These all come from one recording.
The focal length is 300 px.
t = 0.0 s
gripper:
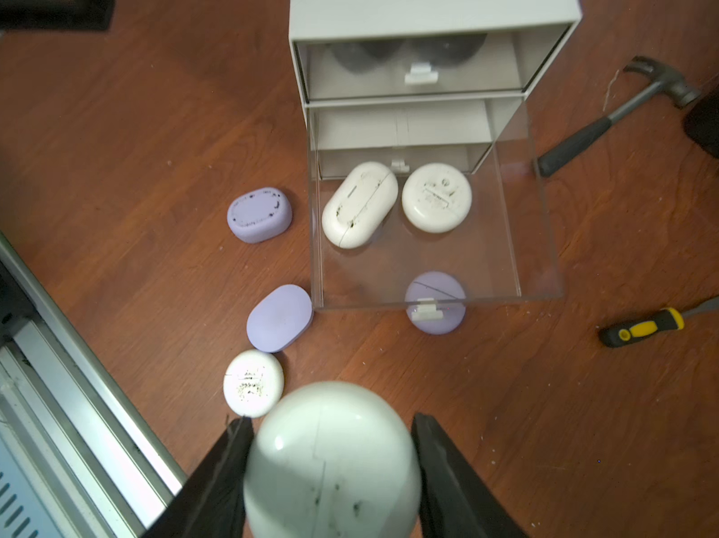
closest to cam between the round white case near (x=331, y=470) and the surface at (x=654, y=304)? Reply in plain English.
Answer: Comparing the round white case near (x=331, y=470) with the surface at (x=654, y=304), the nearer to the camera is the round white case near (x=331, y=470).
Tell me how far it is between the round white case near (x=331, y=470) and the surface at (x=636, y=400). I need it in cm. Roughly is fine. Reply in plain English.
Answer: The distance from the round white case near (x=331, y=470) to the surface at (x=636, y=400) is 30 cm.
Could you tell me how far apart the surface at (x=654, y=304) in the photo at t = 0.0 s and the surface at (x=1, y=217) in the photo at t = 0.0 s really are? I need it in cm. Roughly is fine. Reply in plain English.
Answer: The surface at (x=1, y=217) in the photo at t = 0.0 s lies at a distance from the surface at (x=654, y=304) in the photo at t = 0.0 s of about 61 cm.
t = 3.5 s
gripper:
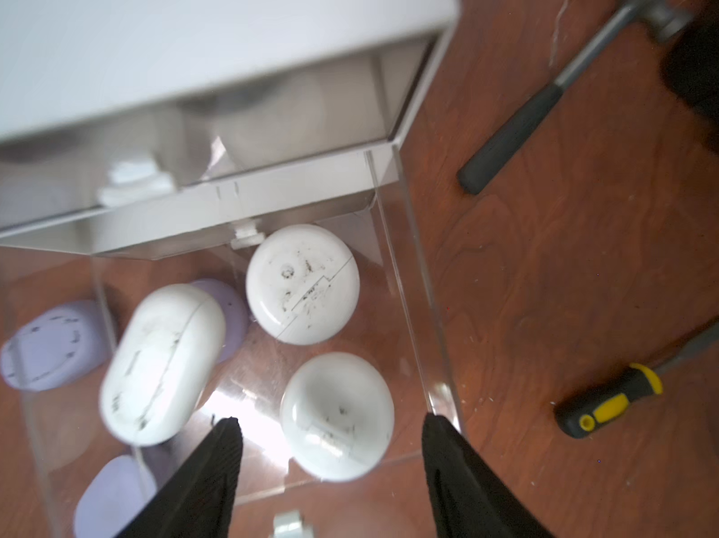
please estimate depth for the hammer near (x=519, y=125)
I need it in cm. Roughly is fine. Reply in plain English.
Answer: The range from the camera to the hammer near (x=519, y=125) is 19 cm.
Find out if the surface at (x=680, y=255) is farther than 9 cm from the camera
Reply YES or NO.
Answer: YES
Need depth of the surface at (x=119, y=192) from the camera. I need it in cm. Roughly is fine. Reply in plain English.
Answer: The surface at (x=119, y=192) has a depth from the camera of 7 cm.
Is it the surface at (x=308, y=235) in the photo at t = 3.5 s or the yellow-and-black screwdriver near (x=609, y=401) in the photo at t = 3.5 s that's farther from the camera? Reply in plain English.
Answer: When the surface at (x=308, y=235) in the photo at t = 3.5 s and the yellow-and-black screwdriver near (x=609, y=401) in the photo at t = 3.5 s are compared by camera distance, the farther is the yellow-and-black screwdriver near (x=609, y=401) in the photo at t = 3.5 s.
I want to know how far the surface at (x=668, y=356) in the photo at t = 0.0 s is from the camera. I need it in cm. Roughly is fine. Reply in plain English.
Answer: The camera sees the surface at (x=668, y=356) in the photo at t = 0.0 s at a depth of 27 cm.
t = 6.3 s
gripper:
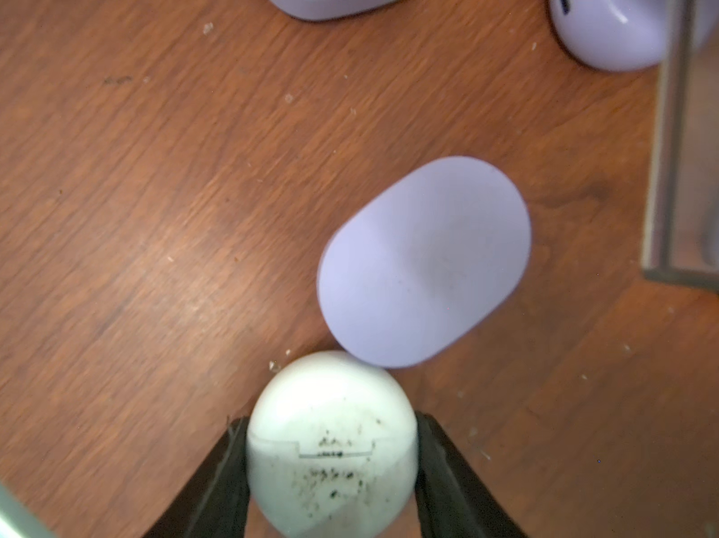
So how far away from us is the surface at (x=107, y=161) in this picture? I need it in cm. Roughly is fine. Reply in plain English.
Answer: The camera is separated from the surface at (x=107, y=161) by 8 cm.
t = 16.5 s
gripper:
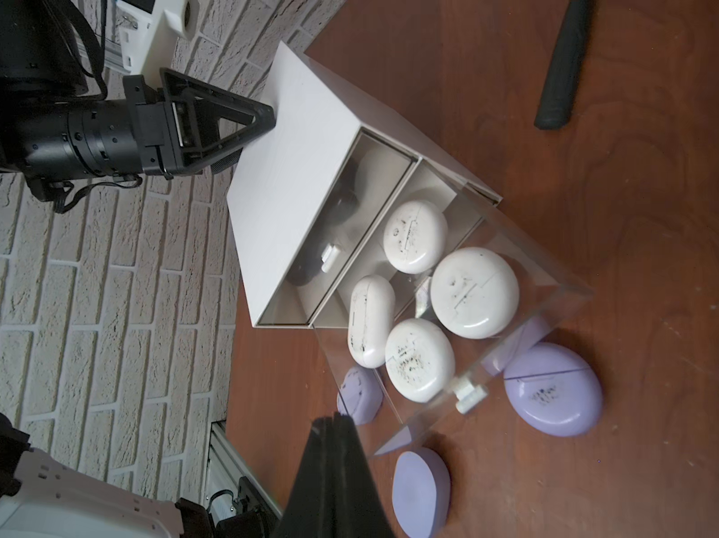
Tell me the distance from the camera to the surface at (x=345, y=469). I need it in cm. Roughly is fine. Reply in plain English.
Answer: From the lens, the surface at (x=345, y=469) is about 7 cm away.
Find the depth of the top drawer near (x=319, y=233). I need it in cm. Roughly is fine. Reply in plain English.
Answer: From the viewpoint of this photo, the top drawer near (x=319, y=233) is 20 cm away.
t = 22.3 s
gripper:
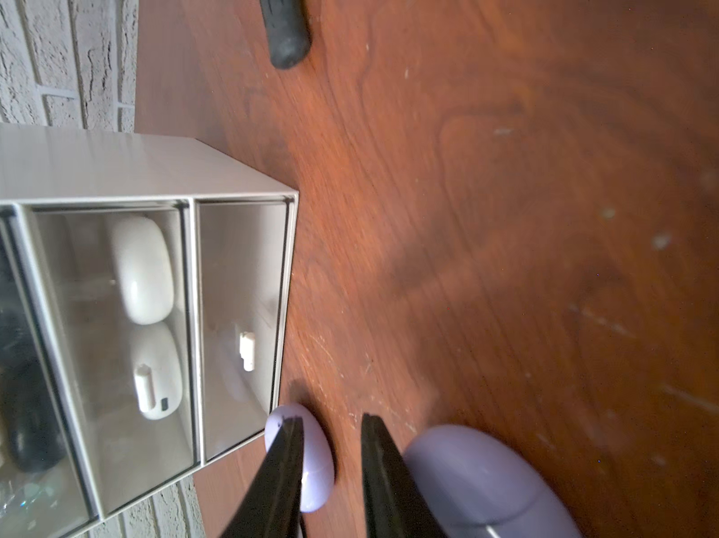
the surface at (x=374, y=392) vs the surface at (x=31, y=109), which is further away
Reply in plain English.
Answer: From the camera's viewpoint, the farther of the surface at (x=374, y=392) and the surface at (x=31, y=109) is the surface at (x=31, y=109).
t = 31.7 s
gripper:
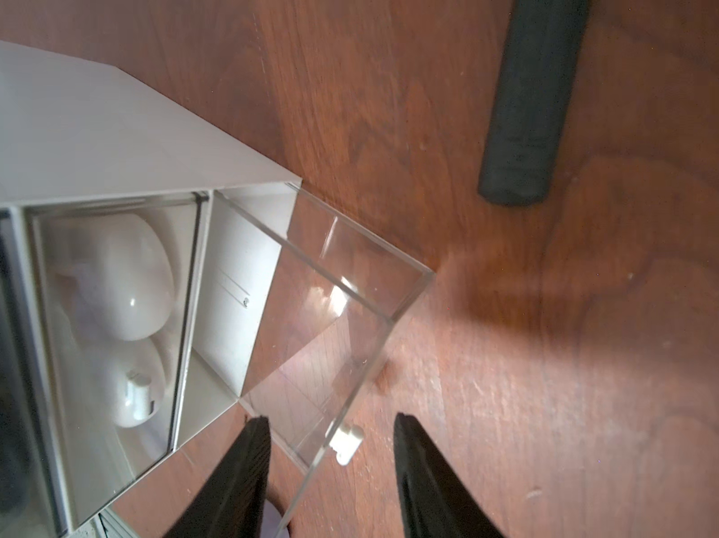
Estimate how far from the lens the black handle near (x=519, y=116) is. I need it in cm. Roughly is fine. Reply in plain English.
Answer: The photo places the black handle near (x=519, y=116) at a depth of 9 cm.
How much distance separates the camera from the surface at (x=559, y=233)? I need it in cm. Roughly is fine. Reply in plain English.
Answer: Along the camera's viewing axis, the surface at (x=559, y=233) is 10 cm out.
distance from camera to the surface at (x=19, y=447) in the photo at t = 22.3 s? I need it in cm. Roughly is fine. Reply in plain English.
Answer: The surface at (x=19, y=447) in the photo at t = 22.3 s appears at a camera distance of 10 cm.
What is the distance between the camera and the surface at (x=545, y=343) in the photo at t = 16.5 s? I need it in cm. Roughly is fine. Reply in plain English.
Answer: From the lens, the surface at (x=545, y=343) in the photo at t = 16.5 s is about 20 cm away.
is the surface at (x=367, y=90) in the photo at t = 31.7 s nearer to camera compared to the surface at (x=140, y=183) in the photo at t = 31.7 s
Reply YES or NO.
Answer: NO
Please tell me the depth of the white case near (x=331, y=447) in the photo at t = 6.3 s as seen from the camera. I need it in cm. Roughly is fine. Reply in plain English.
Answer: The white case near (x=331, y=447) in the photo at t = 6.3 s sits 8 cm from the camera.
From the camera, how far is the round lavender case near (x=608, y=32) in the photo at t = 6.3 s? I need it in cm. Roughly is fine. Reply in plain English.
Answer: From where the picture was taken, the round lavender case near (x=608, y=32) in the photo at t = 6.3 s is about 9 cm away.
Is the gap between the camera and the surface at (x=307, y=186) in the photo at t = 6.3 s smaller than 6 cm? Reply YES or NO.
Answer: NO
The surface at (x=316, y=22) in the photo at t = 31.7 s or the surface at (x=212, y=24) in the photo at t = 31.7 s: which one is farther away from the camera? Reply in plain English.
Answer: Between the surface at (x=212, y=24) in the photo at t = 31.7 s and the surface at (x=316, y=22) in the photo at t = 31.7 s, the one that lies farther from the camera is the surface at (x=212, y=24) in the photo at t = 31.7 s.
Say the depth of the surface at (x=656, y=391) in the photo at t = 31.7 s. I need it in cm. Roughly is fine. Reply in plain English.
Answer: The surface at (x=656, y=391) in the photo at t = 31.7 s is at a depth of 10 cm.
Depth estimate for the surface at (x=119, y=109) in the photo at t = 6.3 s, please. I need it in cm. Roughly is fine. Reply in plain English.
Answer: Along the camera's viewing axis, the surface at (x=119, y=109) in the photo at t = 6.3 s is 8 cm out.
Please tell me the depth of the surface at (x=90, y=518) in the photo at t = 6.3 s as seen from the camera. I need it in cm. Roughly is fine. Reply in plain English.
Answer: The range from the camera to the surface at (x=90, y=518) in the photo at t = 6.3 s is 9 cm.
